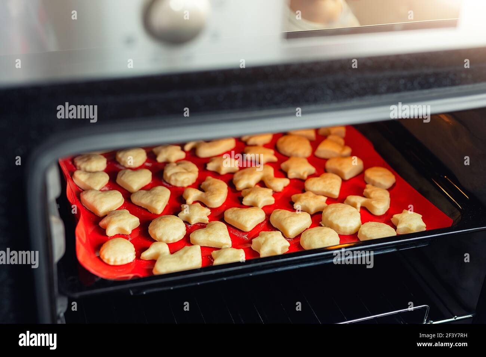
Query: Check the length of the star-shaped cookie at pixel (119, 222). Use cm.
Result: 4 centimetres
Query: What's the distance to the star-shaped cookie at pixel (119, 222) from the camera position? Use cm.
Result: 82 centimetres
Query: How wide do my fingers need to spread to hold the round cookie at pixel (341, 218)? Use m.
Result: 0.05 metres
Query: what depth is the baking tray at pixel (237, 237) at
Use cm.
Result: 84 centimetres
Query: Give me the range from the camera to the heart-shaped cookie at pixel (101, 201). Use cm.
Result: 84 centimetres
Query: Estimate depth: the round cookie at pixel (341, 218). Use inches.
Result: 33 inches
